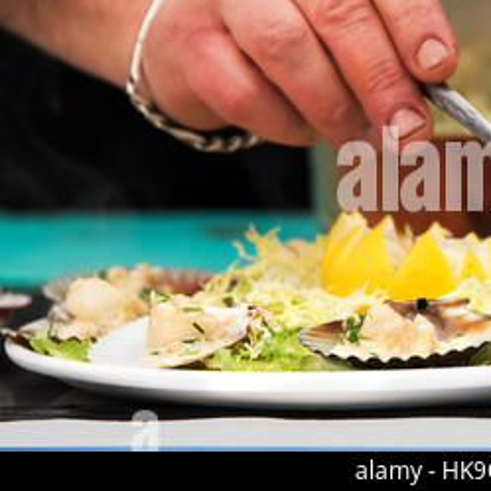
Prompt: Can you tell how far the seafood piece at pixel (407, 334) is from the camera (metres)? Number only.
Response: 0.703

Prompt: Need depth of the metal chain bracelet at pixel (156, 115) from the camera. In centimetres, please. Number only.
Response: 92.6

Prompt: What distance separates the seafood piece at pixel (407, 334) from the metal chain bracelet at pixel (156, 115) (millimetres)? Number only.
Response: 276

